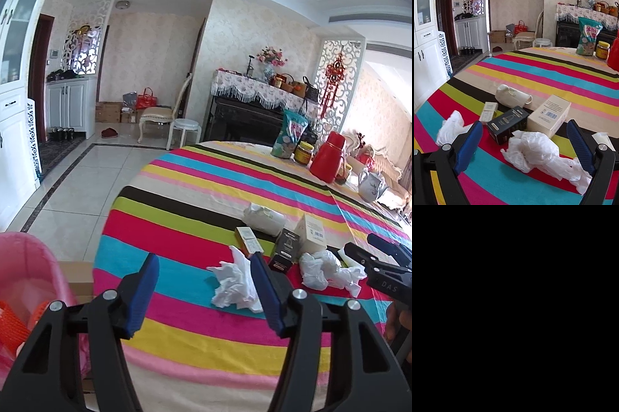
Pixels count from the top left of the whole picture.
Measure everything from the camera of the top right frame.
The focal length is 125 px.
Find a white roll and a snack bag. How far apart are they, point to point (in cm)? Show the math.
White roll: pixel (513, 95), depth ≈ 30.6 cm
Snack bag: pixel (588, 36), depth ≈ 60.5 cm
Difference across the image ≈ 50.3 cm
Depth difference = 60.5 - 30.6 = 29.9 cm
Total distance = √(difference across the image² + depth difference²) = √(50.3² + 29.9²) = 58.5 cm
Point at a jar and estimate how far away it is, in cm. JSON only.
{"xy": [602, 50], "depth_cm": 61.6}
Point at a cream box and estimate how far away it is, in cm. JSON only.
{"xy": [549, 115], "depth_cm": 23.4}
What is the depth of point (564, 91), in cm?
38.2
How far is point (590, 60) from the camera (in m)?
0.624
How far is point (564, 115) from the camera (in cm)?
25.4
